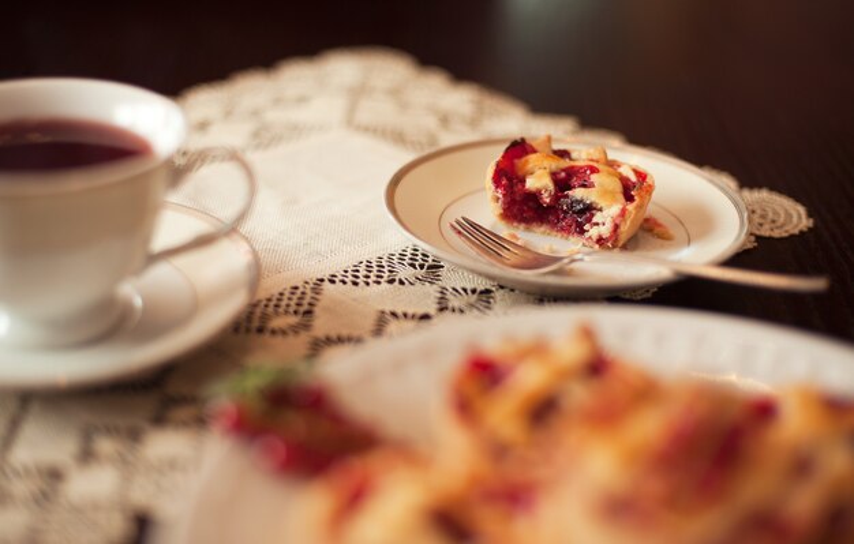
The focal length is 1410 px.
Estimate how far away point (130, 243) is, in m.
0.479
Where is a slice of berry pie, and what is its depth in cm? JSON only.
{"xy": [569, 192], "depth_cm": 61.1}
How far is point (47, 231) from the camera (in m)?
0.458
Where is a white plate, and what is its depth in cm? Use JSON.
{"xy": [465, 194], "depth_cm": 62.7}
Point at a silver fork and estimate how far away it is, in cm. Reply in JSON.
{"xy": [551, 263], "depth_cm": 55.4}
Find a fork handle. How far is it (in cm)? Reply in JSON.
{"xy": [738, 276], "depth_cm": 52.1}
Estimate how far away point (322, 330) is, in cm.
52.4
